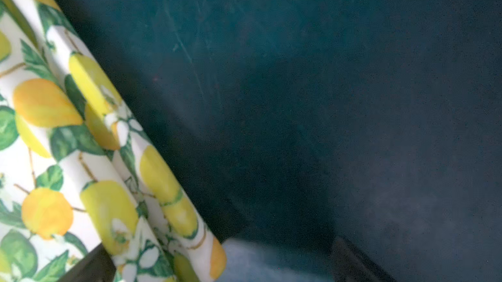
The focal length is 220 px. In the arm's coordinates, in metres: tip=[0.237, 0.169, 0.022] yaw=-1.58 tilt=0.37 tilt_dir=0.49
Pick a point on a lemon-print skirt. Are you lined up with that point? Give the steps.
Lemon-print skirt: at (38, 176)
Going straight down, the gripper lands at: (218, 251)
Error right in the image ~ -0.084 m
Error up in the image ~ 0.028 m
Image right, in the arm's axes = (cos(yaw), sin(yaw)) = (cos(-1.58), sin(-1.58)) = (-0.009, -1.000)
Image up, in the arm's axes = (-sin(yaw), cos(yaw)) = (1.000, -0.009)
Move = error right * image right + error up * image up = -0.084 * (-0.009, -1.000) + 0.028 * (1.000, -0.009) = (0.029, 0.084) m
Goal = tip + move = (0.237, 0.169) + (0.029, 0.084) = (0.266, 0.253) m
Distance to move = sqrt(0.029**2 + 0.084**2) = 0.089 m
Lined up (within 0.02 m)? 0.089 >= 0.02, so no
